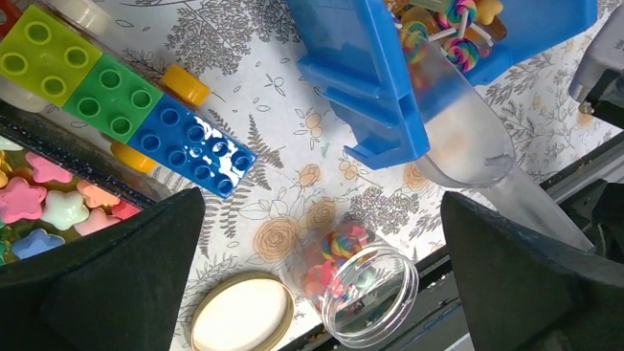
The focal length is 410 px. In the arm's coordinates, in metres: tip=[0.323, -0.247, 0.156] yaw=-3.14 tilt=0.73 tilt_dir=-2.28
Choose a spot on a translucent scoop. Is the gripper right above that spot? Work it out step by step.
Translucent scoop: pixel (467, 163)
Spot straight below the gripper: (209, 113)
Offset right in the picture ≈ 0.117 m
Offset up in the picture ≈ -0.019 m
Picture right, in the arm's axes = (cos(yaw), sin(yaw)) = (cos(-3.14), sin(-3.14)) = (-1.000, -0.002)
Picture up, in the arm's axes = (-sin(yaw), cos(yaw)) = (0.002, -1.000)
Move = offset right · picture right + offset up · picture up = 0.117 · (-1.000, -0.002) + (-0.019) · (0.002, -1.000) = (-0.117, 0.019) m
New position = tip + move = (0.323, -0.247) + (-0.117, 0.019) = (0.206, -0.228) m
Length of the move = √((-0.117)² + 0.019²) = 0.119 m
Lined up (within 0.02 m)? 0.119 ≥ 0.02, so no
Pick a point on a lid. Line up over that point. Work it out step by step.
Lid: pixel (245, 312)
Spot straight below the gripper: (209, 113)
Offset right in the picture ≈ 0.015 m
Offset up in the picture ≈ -0.168 m
Picture right, in the arm's axes = (cos(yaw), sin(yaw)) = (cos(-3.14), sin(-3.14)) = (-1.000, -0.002)
Picture up, in the arm's axes = (-sin(yaw), cos(yaw)) = (0.002, -1.000)
Move = offset right · picture right + offset up · picture up = 0.015 · (-1.000, -0.002) + (-0.168) · (0.002, -1.000) = (-0.015, 0.168) m
New position = tip + move = (0.323, -0.247) + (-0.015, 0.168) = (0.308, -0.079) m
Length of the move = √((-0.015)² + 0.168²) = 0.169 m
Lined up already (within 0.02 m)? 0.169 ≥ 0.02, so no
